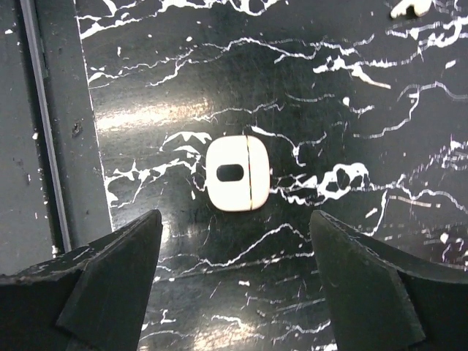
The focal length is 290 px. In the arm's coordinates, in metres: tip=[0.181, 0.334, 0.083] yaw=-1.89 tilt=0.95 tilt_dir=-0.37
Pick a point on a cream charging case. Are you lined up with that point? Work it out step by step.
Cream charging case: at (238, 164)
Spot straight below the gripper: (229, 211)
Gap right in the picture: about 0.006 m
Gap up in the picture: about 0.033 m
Picture right, in the arm's axes = (cos(yaw), sin(yaw)) = (cos(-1.89), sin(-1.89)) = (-0.314, -0.949)
Picture up, in the arm's axes = (-sin(yaw), cos(yaw)) = (0.949, -0.314)
Move = gap right * picture right + gap up * picture up = 0.006 * (-0.314, -0.949) + 0.033 * (0.949, -0.314) = (0.029, -0.016) m
Target = tip + move = (0.181, 0.334) + (0.029, -0.016) = (0.210, 0.318) m
Distance to move = sqrt(0.029^2 + (-0.016)^2) = 0.033 m
Lined up (within 0.02 m)? 0.033 >= 0.02, so no
